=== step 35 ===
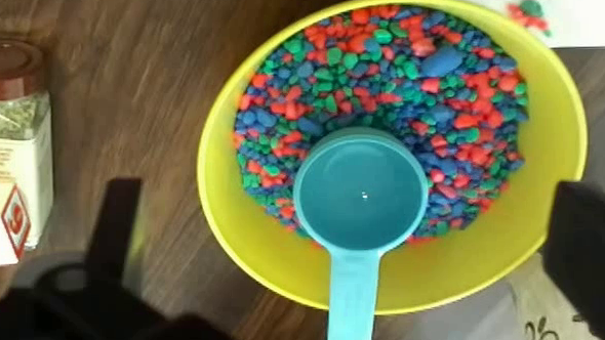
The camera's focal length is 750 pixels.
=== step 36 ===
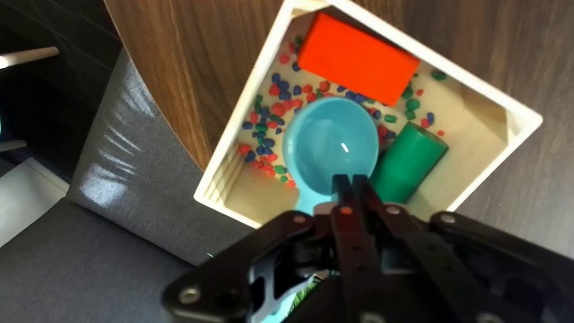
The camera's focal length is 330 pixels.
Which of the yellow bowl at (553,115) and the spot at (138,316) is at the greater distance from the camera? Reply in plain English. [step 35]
I think the yellow bowl at (553,115).
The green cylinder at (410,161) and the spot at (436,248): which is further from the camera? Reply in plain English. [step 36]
The green cylinder at (410,161), I'd say.
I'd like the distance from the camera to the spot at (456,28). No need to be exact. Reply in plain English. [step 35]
That's 35 cm.
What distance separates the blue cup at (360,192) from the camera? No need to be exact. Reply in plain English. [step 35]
I'd say 37 cm.
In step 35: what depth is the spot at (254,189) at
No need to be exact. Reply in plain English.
That's 39 cm.
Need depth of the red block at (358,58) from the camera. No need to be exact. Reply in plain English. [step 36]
17 cm from the camera.
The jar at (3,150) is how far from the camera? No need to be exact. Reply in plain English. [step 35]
Around 36 cm.
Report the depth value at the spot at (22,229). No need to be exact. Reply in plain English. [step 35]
I'd estimate 37 cm.
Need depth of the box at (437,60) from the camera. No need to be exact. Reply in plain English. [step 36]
Approximately 15 cm.
